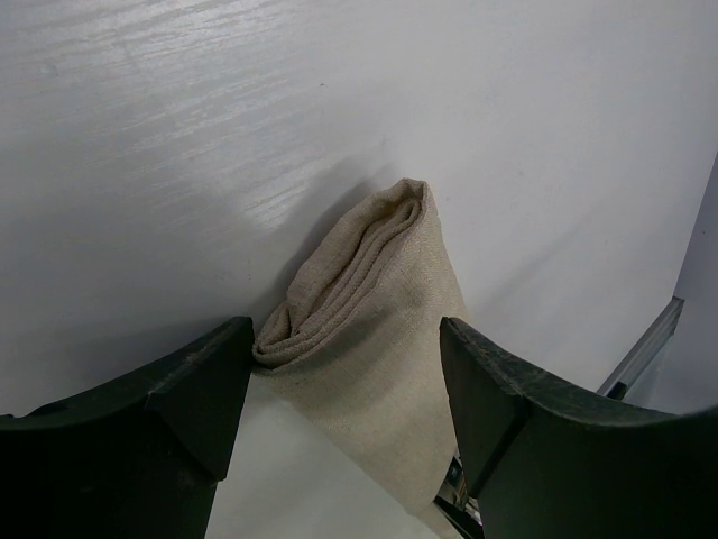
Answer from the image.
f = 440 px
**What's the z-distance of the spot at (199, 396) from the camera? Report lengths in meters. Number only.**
0.099

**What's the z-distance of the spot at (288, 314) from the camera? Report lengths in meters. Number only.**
0.156

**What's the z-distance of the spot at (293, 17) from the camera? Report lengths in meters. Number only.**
0.122

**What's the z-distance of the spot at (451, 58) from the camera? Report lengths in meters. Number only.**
0.170

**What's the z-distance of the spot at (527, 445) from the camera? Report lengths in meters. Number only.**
0.070

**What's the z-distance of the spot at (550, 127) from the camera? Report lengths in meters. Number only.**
0.241

